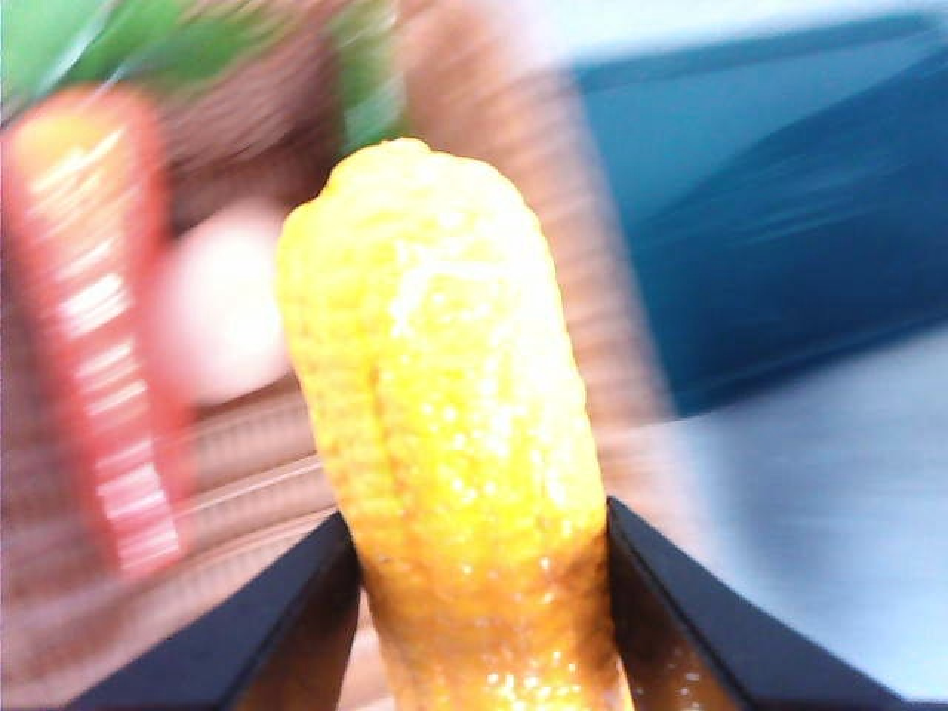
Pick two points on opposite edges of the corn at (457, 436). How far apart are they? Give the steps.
True size ≈ 4.2 cm
Opposite edges: (327, 469), (583, 406)
Size in the image = √((583 - 327)² + (469 - 406)²) = 264 px
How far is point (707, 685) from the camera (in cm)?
7.5
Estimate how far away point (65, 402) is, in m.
0.201
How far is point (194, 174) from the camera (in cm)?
23.3
